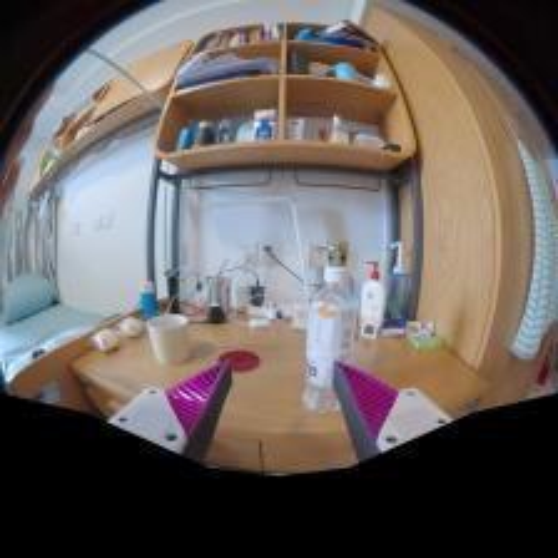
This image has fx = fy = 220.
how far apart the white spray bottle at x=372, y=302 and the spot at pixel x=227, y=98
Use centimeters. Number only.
87.3
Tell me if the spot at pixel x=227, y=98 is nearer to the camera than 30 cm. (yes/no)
No.
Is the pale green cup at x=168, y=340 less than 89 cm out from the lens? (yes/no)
Yes.
